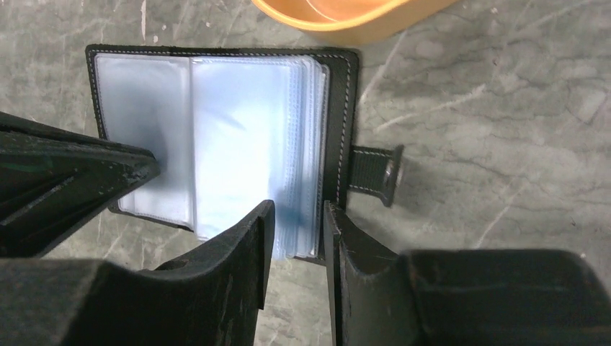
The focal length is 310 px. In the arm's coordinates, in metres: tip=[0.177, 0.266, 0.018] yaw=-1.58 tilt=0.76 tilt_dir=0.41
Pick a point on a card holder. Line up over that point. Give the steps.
Card holder: at (333, 91)
Where the gripper would land: (301, 209)
Gap right in the image ~ 0.014 m
Gap up in the image ~ 0.055 m
Image right, in the arm's axes = (cos(yaw), sin(yaw)) = (cos(-1.58), sin(-1.58)) = (-0.009, -1.000)
Image up, in the arm's axes = (-sin(yaw), cos(yaw)) = (1.000, -0.009)
Move = gap right * image right + gap up * image up = 0.014 * (-0.009, -1.000) + 0.055 * (1.000, -0.009) = (0.055, -0.014) m
New position = tip + move = (0.177, 0.266) + (0.055, -0.014) = (0.232, 0.252) m
Length of the move = sqrt(0.055**2 + (-0.014)**2) = 0.057 m
Lined up to begin with (within 0.02 m)? 0.057 >= 0.02, so no
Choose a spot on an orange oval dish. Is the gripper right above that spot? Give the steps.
Orange oval dish: at (344, 21)
Where the gripper would land: (301, 209)
Gap right in the image ~ 0.030 m
Gap up in the image ~ 0.073 m
Image right, in the arm's axes = (cos(yaw), sin(yaw)) = (cos(-1.58), sin(-1.58)) = (-0.009, -1.000)
Image up, in the arm's axes = (-sin(yaw), cos(yaw)) = (1.000, -0.009)
Move = gap right * image right + gap up * image up = 0.030 * (-0.009, -1.000) + 0.073 * (1.000, -0.009) = (0.073, -0.031) m
New position = tip + move = (0.177, 0.266) + (0.073, -0.031) = (0.250, 0.235) m
Length of the move = sqrt(0.073**2 + (-0.031)**2) = 0.079 m
Lined up (within 0.02 m)? 0.079 >= 0.02, so no
